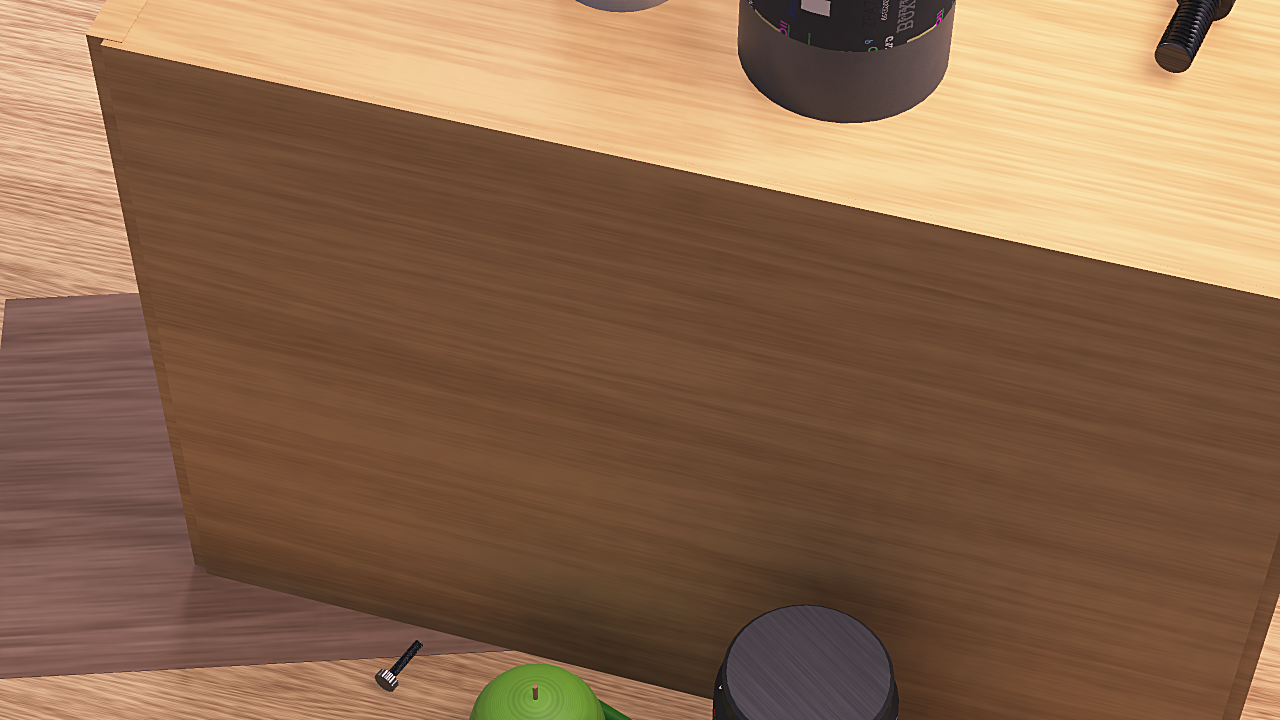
1. Is the bolt @ (390, 675) more distant from the camera than 0.61 metres?
yes
2. Depth to the surface at (412, 649), please. Report lengths in m.
~1.40 metres
3. what is the distance from camera to the surface at (38, 316) minus the distance to the surface at (1200, 713)
Report lengths in m.
~0.27 metres
4. Camera-to-surface at (928, 273) range? Report lengths in m.
~1.10 metres
5. What's the camera's distance to the surface at (100, 605)? Report lengths in m.
~1.42 metres
6. What distance is the surface at (775, 627) from the camera at? Report lengths in m.
~1.25 metres
7. How far is the surface at (214, 410) from where the picture was taken? Report lengths in m.
~1.32 metres
8. How far is the surface at (38, 316) away from the bolt @ (390, 675)? Report lengths in m.
~0.33 metres
